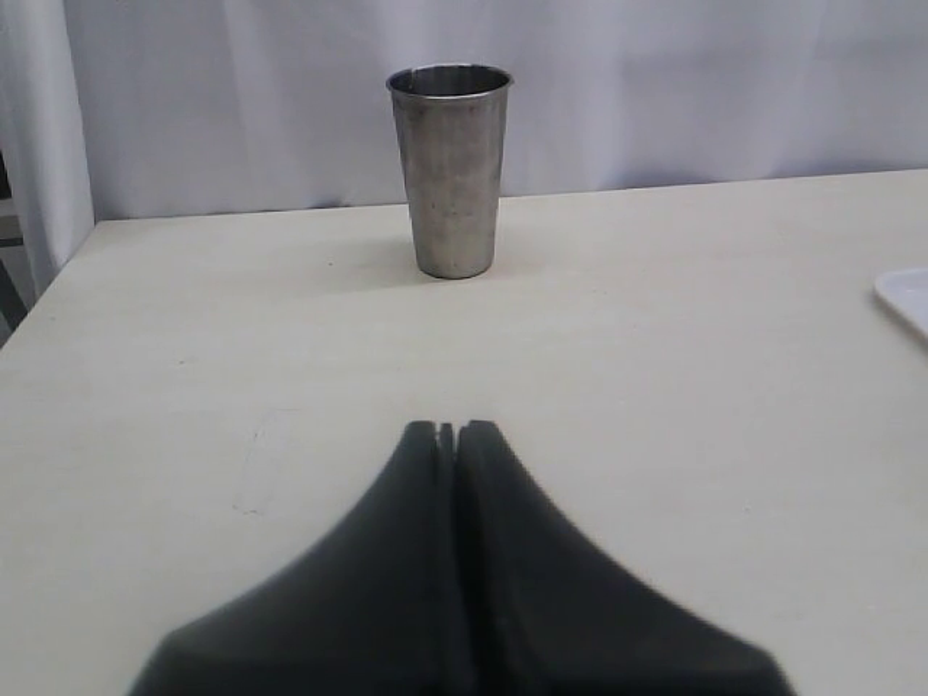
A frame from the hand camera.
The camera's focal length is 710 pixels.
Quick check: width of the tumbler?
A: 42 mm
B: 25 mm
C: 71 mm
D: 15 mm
C
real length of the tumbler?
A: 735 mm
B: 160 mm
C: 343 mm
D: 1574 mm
B
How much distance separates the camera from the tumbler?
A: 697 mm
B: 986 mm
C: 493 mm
C
